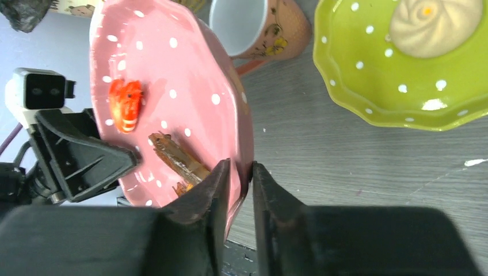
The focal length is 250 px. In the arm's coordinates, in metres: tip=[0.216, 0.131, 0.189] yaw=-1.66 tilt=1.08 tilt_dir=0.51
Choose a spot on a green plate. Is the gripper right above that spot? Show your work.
Green plate: pixel (404, 91)
Going straight down, the gripper lands at: (359, 147)
Gap right in the image ≈ 0.043 m
Gap up in the image ≈ 0.056 m
Image right, in the arm's axes = (cos(yaw), sin(yaw)) = (cos(-1.66), sin(-1.66)) = (-0.089, -0.996)
Image up, in the arm's axes = (-sin(yaw), cos(yaw)) = (0.996, -0.089)
Move = gap right · image right + gap up · image up = 0.043 · (-0.089, -0.996) + 0.056 · (0.996, -0.089) = (0.052, -0.048) m
New position = tip + move = (0.216, 0.131) + (0.052, -0.048) = (0.268, 0.083) m
Distance to move = √(0.052² + (-0.048)²) = 0.071 m
Lined up (within 0.02 m)? 0.071 ≥ 0.02, so no
